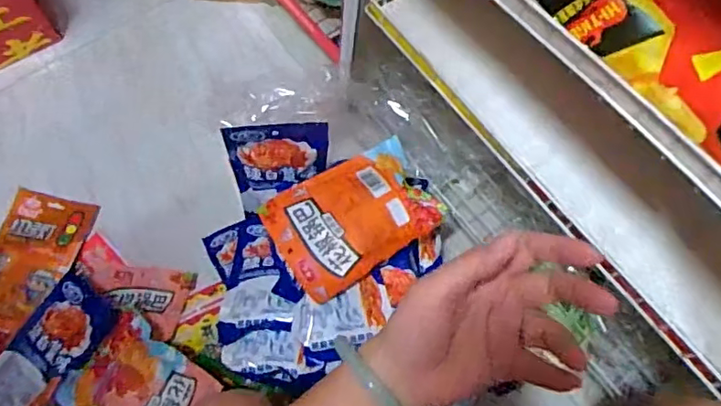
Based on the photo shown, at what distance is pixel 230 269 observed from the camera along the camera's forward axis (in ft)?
2.794

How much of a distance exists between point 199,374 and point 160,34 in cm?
62.6

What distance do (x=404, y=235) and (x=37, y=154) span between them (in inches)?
28.56

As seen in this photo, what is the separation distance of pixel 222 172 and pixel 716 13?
0.765 metres

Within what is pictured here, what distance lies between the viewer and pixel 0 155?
997 mm

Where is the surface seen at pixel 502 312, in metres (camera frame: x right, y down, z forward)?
(0.088, 0.068, 0.373)

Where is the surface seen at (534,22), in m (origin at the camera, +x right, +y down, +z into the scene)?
(0.144, -0.151, 0.485)

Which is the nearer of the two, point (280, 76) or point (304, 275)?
point (304, 275)

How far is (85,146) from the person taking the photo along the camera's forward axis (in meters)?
1.026

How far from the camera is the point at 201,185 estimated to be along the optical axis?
3.320ft

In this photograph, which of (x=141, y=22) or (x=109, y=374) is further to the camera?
(x=141, y=22)

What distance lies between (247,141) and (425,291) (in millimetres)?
494

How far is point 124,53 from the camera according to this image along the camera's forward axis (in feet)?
3.384

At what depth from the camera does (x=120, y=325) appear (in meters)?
0.799

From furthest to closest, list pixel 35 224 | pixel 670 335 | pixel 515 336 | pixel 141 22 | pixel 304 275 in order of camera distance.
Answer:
pixel 141 22, pixel 35 224, pixel 304 275, pixel 670 335, pixel 515 336

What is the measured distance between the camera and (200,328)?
33.07 inches

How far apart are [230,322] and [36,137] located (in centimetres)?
59.0

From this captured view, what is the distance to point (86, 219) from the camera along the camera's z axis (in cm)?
91.5

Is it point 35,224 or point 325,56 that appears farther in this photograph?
point 325,56

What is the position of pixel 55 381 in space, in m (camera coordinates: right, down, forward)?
(-0.427, 0.251, 0.776)

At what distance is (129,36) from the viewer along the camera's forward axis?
1.028m

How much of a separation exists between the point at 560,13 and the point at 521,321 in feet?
0.949

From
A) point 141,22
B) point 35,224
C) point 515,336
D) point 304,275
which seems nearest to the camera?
point 515,336
